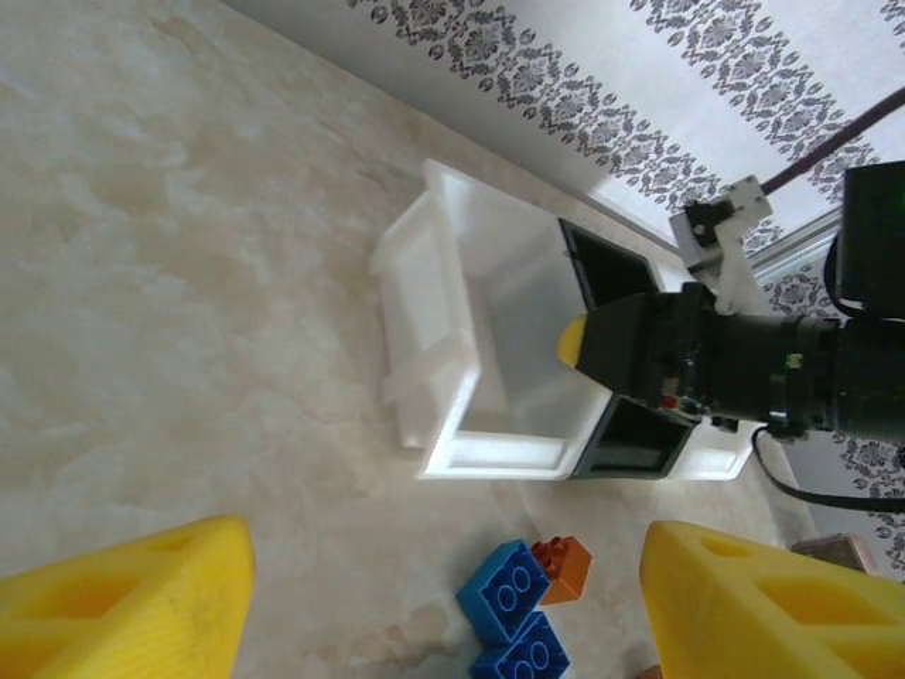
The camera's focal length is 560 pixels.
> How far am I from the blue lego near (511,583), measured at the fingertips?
It's 9in.
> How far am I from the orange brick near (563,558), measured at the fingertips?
It's 10in.
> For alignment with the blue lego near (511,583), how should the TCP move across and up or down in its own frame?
To center the blue lego near (511,583) on the tool axis, the gripper moves 1in right and 7in down.
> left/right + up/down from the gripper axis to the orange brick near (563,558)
It's 3in right and 7in down in the gripper's frame.
